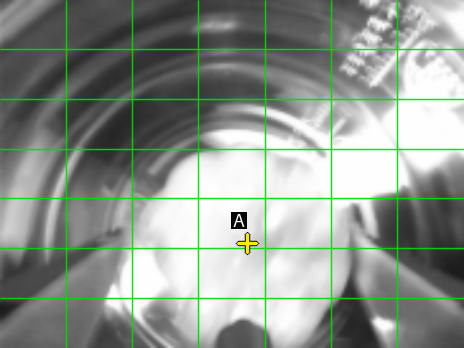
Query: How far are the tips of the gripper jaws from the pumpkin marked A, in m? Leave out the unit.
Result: 0.030
